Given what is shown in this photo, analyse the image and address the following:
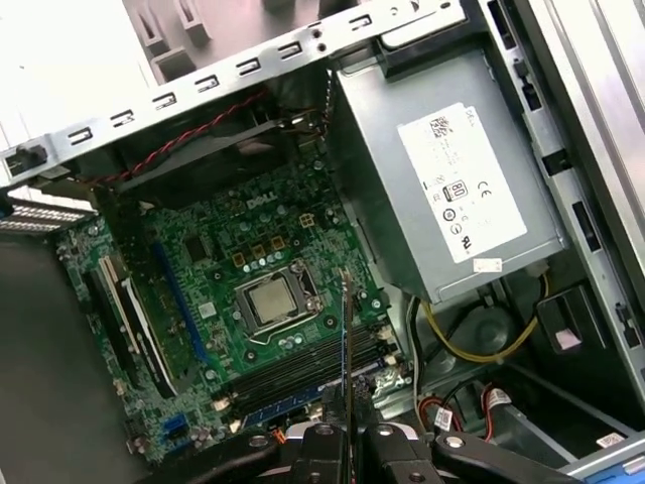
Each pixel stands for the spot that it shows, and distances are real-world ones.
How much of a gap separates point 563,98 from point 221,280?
0.910ft

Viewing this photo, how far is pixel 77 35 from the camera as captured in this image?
360 millimetres

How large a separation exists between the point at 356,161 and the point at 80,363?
10.61 inches

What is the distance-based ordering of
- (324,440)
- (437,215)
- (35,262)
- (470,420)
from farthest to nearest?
1. (470,420)
2. (35,262)
3. (437,215)
4. (324,440)

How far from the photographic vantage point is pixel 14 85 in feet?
1.175

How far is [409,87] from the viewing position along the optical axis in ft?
0.690

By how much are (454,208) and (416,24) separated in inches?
3.71

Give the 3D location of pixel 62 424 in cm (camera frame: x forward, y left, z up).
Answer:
(27.9, 18.2, -12.5)

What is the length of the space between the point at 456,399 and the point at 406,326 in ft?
0.269

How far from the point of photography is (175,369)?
285mm

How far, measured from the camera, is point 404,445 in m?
0.108

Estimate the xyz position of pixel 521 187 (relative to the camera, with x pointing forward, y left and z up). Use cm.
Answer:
(21.1, -10.6, 3.2)

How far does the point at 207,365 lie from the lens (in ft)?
1.138

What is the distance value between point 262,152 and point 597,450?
0.860 feet

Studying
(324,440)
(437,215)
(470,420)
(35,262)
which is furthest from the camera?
(470,420)

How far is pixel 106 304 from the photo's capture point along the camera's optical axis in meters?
0.343

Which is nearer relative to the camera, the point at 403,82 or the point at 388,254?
the point at 403,82

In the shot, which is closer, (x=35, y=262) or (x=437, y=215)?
(x=437, y=215)

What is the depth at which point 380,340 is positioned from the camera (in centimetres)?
34.4

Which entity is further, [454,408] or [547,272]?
[454,408]

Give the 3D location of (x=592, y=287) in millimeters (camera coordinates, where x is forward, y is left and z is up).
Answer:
(206, -141, -21)

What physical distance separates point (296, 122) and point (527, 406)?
26.5 cm

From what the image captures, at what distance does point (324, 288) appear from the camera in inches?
13.79
